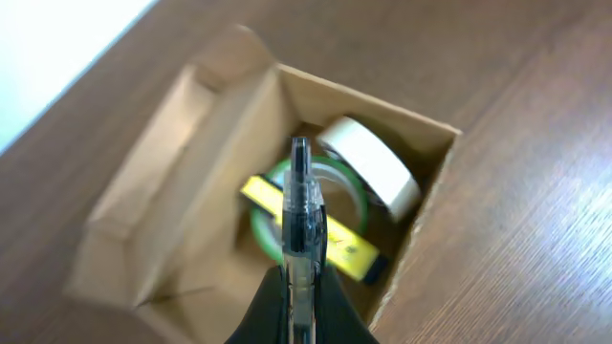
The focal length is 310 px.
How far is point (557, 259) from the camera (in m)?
0.250
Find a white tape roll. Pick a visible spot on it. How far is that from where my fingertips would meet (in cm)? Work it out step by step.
Where the fingertips would meet: pixel (304, 282), depth ≈ 9.5 cm
White tape roll: pixel (349, 142), depth ≈ 21.7 cm
Forward = object depth − fingertip depth = 21.7 − 9.5 = 12.2 cm
Right of the fingertips ≈ 3.0 cm
Down from the fingertips ≈ -5.4 cm
Total distance = √(forward² + right² + down²) = √(12.2² + 3.0² + (-5.4)²) = 13.7 cm
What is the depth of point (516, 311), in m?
0.246
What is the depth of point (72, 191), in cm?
35.6
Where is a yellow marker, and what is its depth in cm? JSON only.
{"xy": [356, 257], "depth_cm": 22.1}
